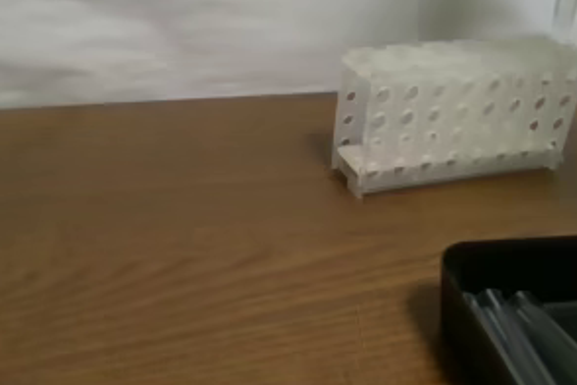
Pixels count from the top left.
Before I do anything, I need to know how wide the white perforated plastic rack at pixel 454,107 is. Answer in millimeters.
~101 mm
Estimate the physical length of the white perforated plastic rack at pixel 454,107 from the picture. Answer in millimeters.
~179 mm
Give me the depth of the white perforated plastic rack at pixel 454,107. Answer in millimeters.
~460 mm
